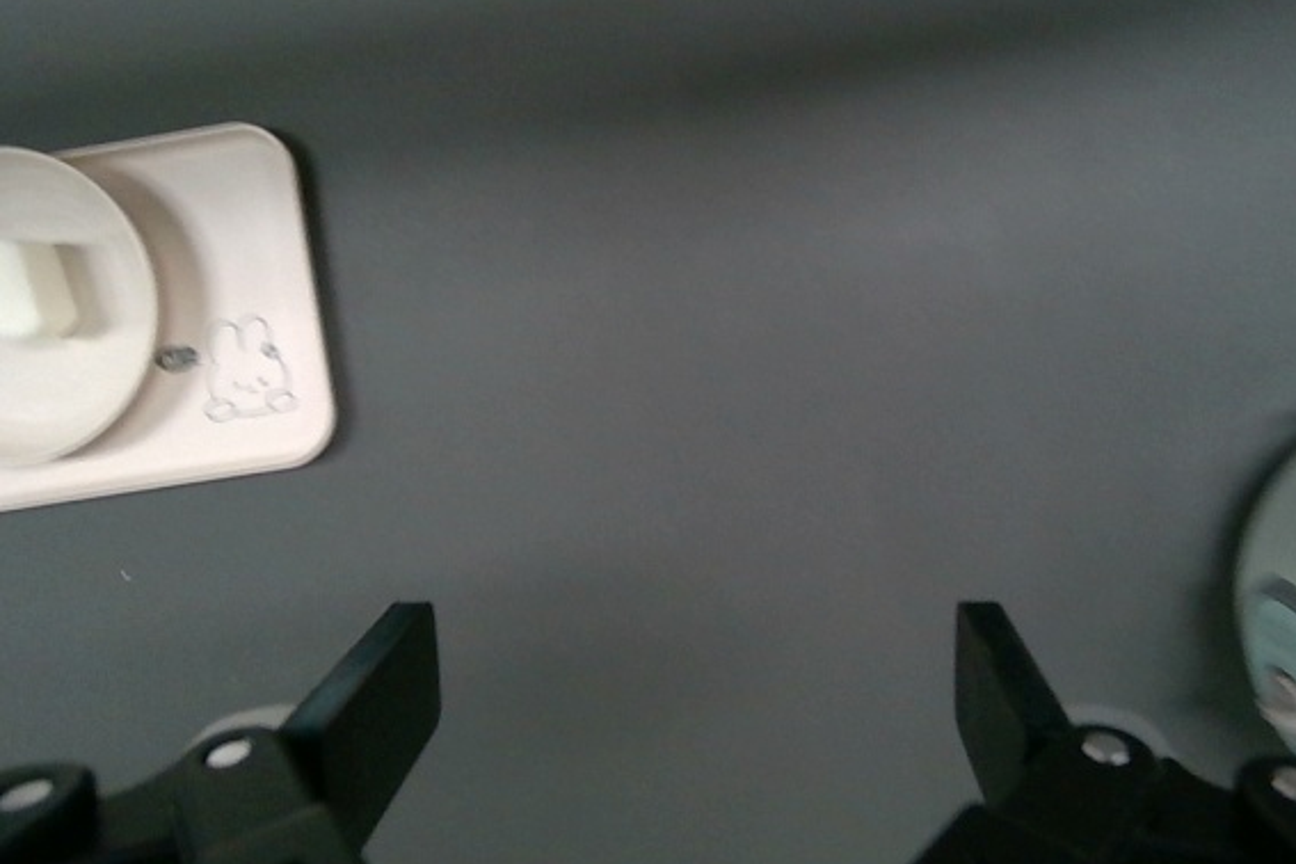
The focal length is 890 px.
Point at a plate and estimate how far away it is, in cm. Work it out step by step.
Position in the image: (62, 385)
Opposite edges: (78, 172), (78, 449)
Span in pixels = 449 − 172 = 277 px
Actual span ≈ 18.2 cm
Depth = focal length × actual span ÷ span in pixels = 890 × 18.2 ÷ 277 = 58.5 cm
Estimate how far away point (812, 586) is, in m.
0.572
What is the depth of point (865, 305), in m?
0.566
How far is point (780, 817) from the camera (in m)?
0.577
